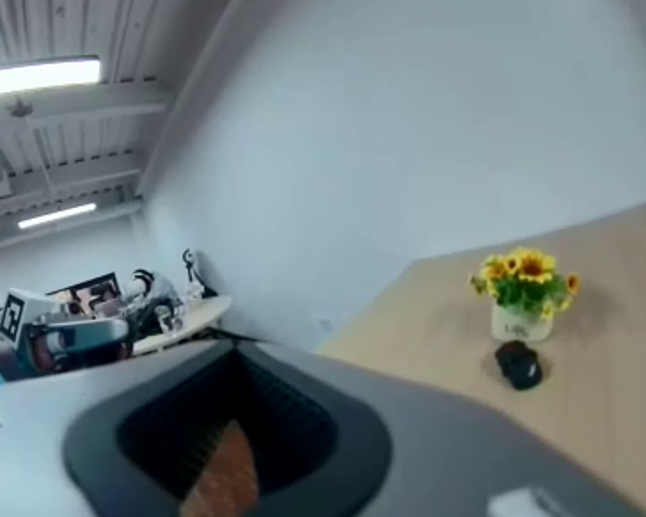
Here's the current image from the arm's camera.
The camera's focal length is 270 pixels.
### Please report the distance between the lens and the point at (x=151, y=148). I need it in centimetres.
Looks like 263.6 cm.

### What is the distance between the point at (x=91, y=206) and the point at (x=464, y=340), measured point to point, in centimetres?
They're about 440.4 cm apart.

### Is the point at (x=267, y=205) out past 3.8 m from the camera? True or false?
False

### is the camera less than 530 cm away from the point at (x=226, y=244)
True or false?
True

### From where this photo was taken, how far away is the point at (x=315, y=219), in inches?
The depth is 64.0 in.

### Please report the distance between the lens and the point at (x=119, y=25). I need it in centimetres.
The camera is 108.8 cm from the point at (x=119, y=25).

